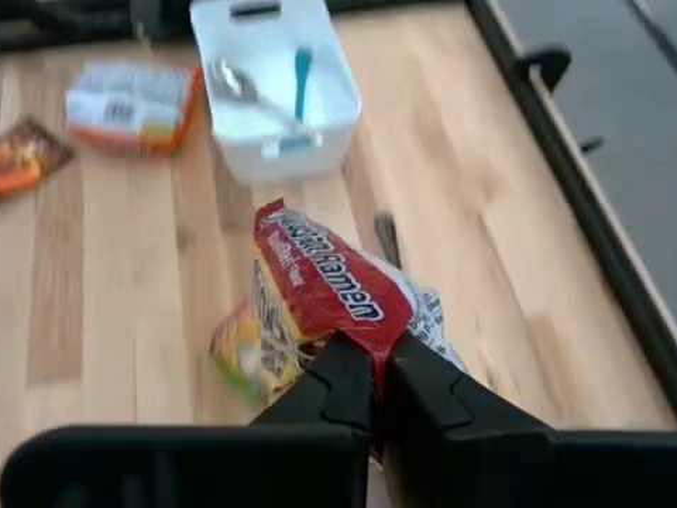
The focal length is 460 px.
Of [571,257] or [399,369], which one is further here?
[571,257]

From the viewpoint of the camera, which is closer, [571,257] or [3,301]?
[3,301]

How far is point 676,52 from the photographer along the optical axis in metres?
1.91

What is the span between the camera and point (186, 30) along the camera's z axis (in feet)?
1.81

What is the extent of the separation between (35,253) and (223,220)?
0.18 metres

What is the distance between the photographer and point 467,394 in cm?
6.7

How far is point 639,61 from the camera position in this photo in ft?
6.15

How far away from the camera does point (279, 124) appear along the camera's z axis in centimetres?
50.0

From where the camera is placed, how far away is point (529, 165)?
507 millimetres

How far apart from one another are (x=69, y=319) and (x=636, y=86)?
2.12 metres

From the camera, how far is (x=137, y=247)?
0.44 metres

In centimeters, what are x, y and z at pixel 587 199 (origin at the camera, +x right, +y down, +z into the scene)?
(25.6, -5.6, 47.6)

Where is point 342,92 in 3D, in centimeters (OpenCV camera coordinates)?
(0.4, -16.9, 48.4)

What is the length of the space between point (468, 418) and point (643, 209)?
1825 millimetres

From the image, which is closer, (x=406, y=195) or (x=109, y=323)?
(x=109, y=323)

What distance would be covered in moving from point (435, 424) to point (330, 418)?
14 mm

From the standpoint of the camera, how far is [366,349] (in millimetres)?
84
